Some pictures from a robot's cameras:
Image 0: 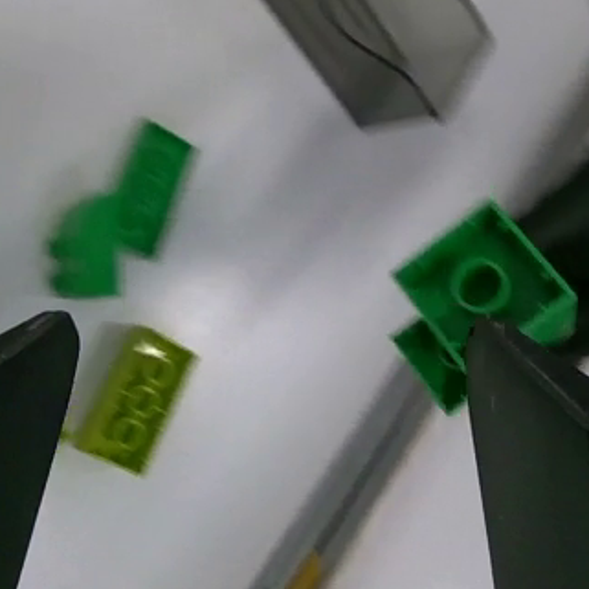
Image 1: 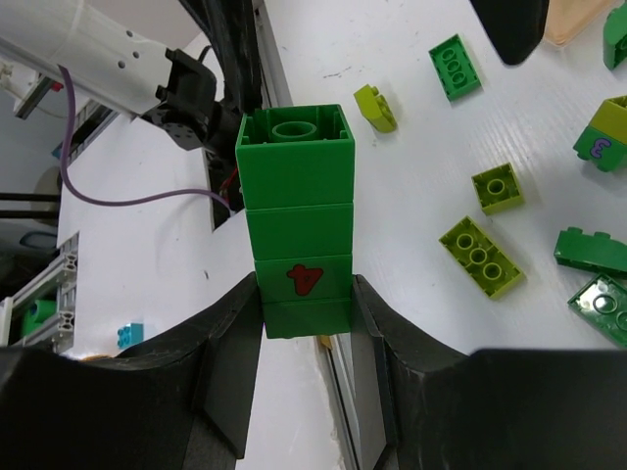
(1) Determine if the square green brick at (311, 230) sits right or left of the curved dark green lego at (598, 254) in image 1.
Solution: left
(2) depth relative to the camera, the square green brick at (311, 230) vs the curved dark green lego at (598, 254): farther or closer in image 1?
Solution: closer
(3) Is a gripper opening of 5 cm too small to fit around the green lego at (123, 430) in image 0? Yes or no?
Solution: no
